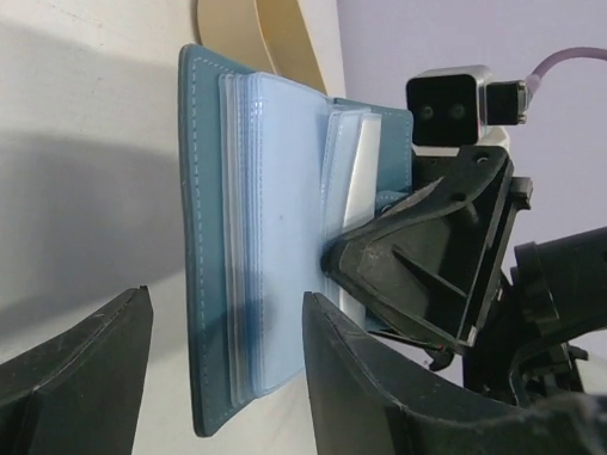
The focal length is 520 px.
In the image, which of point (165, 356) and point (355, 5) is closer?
point (165, 356)

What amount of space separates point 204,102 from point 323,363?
0.074m

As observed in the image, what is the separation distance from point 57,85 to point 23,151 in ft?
0.119

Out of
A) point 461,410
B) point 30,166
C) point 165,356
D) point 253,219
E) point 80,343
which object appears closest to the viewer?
point 461,410

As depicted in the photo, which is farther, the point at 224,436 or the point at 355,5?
the point at 355,5

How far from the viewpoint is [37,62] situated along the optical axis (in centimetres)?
19.3

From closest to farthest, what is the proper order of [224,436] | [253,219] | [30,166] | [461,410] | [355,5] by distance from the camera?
[461,410]
[253,219]
[30,166]
[224,436]
[355,5]

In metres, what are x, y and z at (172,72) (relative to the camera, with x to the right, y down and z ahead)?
(-0.075, -0.089, 0.292)

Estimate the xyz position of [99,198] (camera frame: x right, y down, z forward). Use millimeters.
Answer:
(-90, -13, 221)

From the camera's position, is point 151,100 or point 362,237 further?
point 151,100

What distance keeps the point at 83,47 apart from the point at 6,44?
0.145 feet

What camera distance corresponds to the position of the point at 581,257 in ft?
0.987

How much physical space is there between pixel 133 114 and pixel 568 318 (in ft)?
0.846

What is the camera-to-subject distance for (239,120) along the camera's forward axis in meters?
0.142

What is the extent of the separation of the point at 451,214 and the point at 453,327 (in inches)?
2.02

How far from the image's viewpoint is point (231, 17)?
309mm

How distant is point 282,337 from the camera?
165mm

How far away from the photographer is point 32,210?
0.184m

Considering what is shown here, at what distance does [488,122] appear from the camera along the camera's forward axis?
30.2 centimetres

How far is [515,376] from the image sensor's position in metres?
0.323

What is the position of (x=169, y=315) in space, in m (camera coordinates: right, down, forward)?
(-0.071, 0.047, 0.266)

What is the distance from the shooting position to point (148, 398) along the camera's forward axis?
240mm

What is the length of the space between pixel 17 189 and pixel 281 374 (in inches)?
4.51
